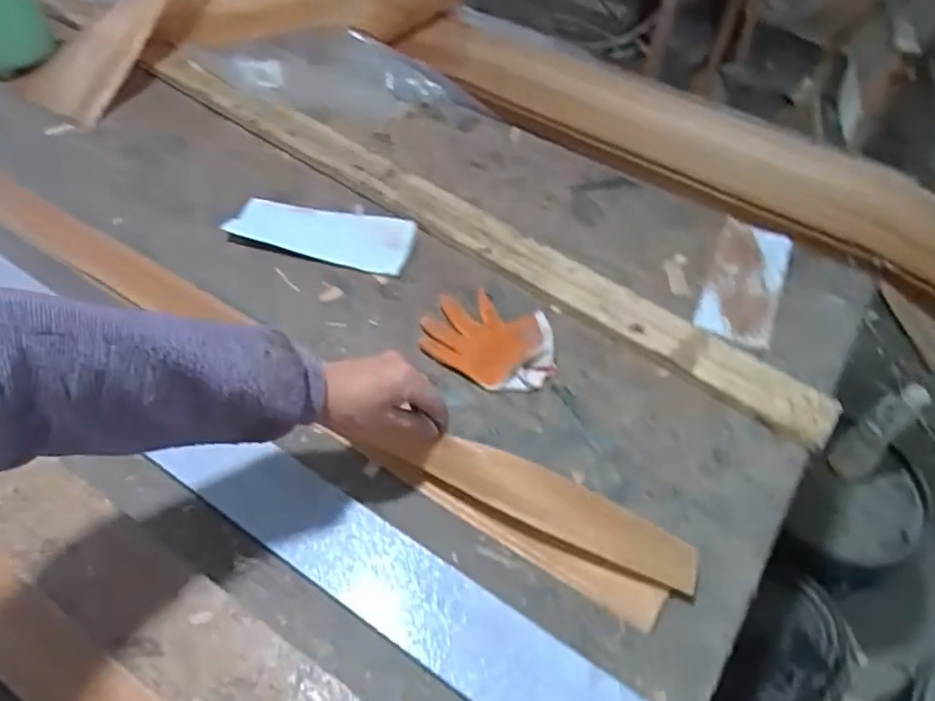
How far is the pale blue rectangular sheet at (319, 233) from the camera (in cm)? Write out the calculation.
Edge pixels: (224, 223), (411, 253)
Actual size ~ 24.5 cm
Apparent size = sqrt((411 - 224)**2 + (253 - 223)**2) = 189 px
Focal length ~ 640 px
Distance from the camera = focal length * actual size / apparent size = 640 * 24.5 / 189 = 83.0 cm
